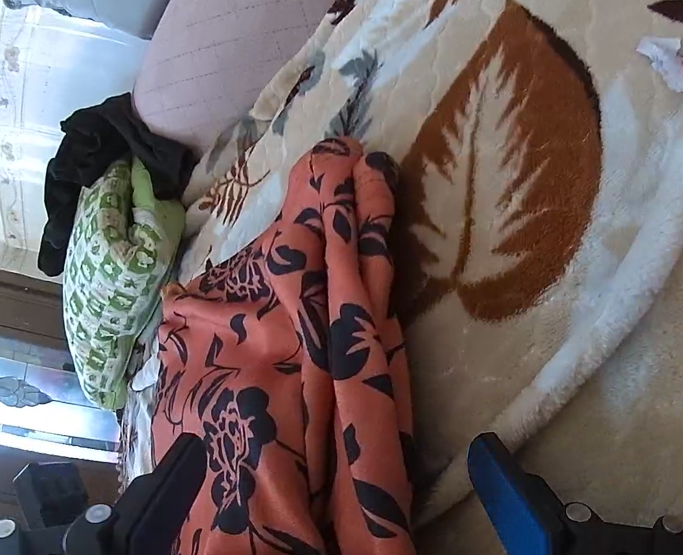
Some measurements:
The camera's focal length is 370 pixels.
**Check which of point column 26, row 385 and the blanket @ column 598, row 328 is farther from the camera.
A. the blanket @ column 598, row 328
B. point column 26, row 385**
B

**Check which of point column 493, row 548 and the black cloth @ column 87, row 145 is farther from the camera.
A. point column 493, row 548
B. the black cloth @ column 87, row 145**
B

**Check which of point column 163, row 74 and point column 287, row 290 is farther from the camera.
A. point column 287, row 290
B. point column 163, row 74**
B

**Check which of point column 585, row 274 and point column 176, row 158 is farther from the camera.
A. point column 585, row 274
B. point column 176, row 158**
B

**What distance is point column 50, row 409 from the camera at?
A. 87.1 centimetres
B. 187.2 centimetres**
A

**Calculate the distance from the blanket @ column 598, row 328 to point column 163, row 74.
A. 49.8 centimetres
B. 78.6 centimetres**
A

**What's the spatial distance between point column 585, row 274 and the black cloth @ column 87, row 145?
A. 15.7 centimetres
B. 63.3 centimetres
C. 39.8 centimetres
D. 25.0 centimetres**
B

